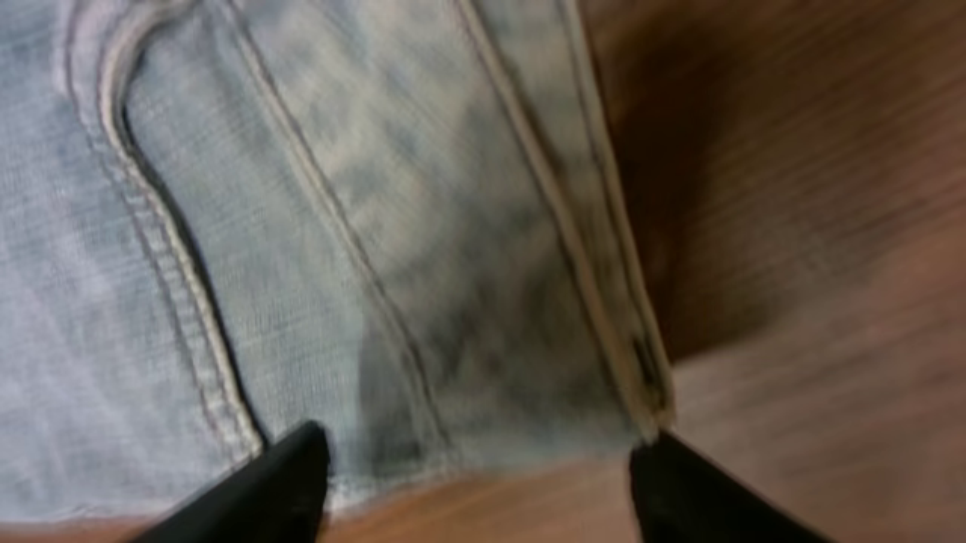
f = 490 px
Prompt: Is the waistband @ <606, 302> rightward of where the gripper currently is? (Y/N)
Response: Y

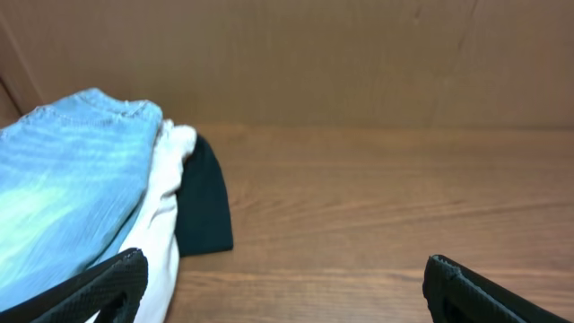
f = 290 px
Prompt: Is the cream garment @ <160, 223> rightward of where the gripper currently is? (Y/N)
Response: N

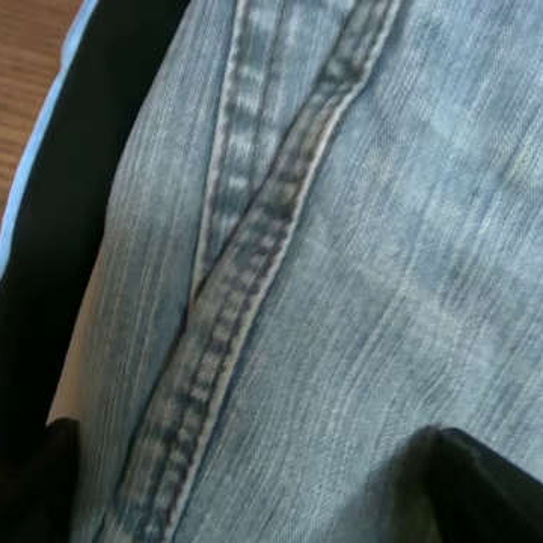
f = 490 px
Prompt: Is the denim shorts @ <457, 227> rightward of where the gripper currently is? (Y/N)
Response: Y

